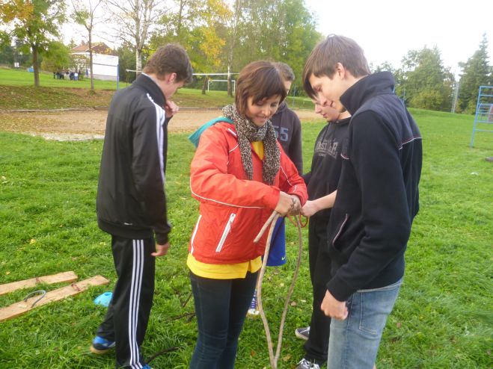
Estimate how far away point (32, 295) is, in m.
3.315
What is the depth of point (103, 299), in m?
3.281
